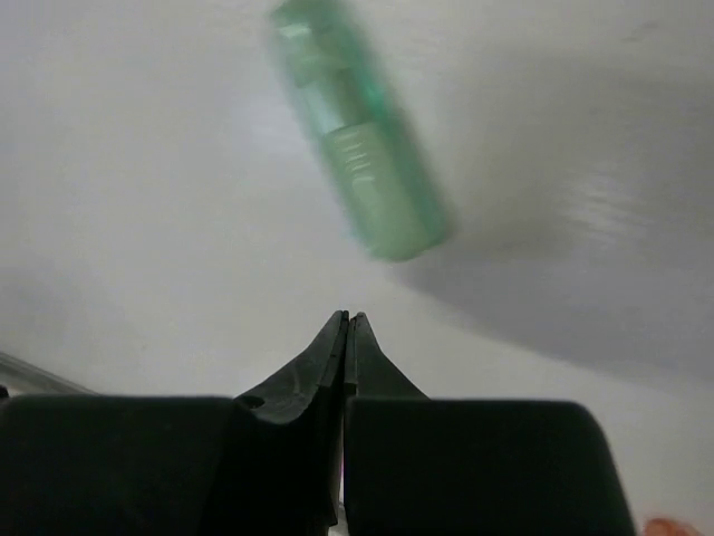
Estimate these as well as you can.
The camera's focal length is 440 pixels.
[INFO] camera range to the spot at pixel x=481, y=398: 0.202 metres.
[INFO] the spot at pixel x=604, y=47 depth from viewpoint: 0.099 metres.
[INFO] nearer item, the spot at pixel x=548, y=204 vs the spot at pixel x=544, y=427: The spot at pixel x=544, y=427.
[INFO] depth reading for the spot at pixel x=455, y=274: 0.155 metres.
